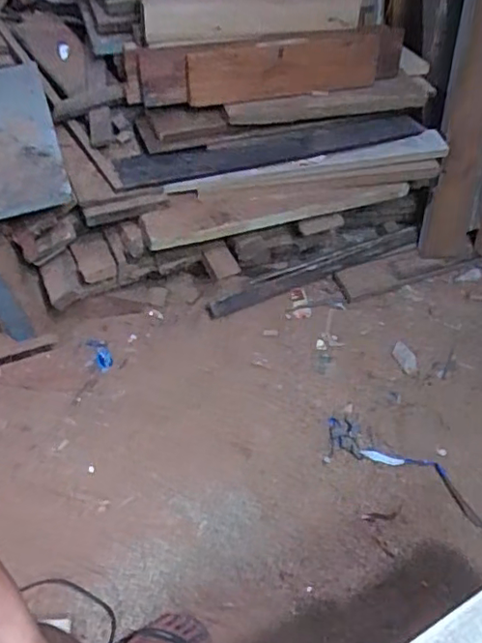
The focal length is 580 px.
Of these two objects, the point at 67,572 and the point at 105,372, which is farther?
the point at 105,372

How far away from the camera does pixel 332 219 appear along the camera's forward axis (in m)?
1.477

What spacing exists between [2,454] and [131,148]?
80.4cm

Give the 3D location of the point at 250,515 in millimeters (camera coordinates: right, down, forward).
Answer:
(22, 445, 1330)

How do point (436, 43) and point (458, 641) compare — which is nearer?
point (458, 641)

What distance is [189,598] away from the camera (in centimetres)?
122.3

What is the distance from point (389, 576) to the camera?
1267 mm

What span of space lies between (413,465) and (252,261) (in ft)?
2.194

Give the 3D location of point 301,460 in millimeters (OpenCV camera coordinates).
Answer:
(149, 341, 1424)

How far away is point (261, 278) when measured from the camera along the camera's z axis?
166.7cm

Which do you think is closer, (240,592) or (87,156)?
(240,592)

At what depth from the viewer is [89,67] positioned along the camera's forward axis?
4.861 ft

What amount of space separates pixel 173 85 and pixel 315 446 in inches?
36.07

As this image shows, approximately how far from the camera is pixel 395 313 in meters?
1.704

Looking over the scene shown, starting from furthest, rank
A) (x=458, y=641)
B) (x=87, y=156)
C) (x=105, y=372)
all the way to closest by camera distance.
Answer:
(x=105, y=372), (x=87, y=156), (x=458, y=641)

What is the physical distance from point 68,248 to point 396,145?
2.816 feet

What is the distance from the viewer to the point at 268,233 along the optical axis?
1.497 meters

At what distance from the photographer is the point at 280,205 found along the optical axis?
145.1 centimetres

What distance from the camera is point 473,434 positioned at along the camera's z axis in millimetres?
1475

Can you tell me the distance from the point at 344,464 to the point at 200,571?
16.81 inches

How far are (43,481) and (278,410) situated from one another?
0.602m

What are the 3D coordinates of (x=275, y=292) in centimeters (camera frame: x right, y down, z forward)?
(10.0, -8.3, 167.9)

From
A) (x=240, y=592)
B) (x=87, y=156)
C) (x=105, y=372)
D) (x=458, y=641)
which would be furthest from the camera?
(x=105, y=372)
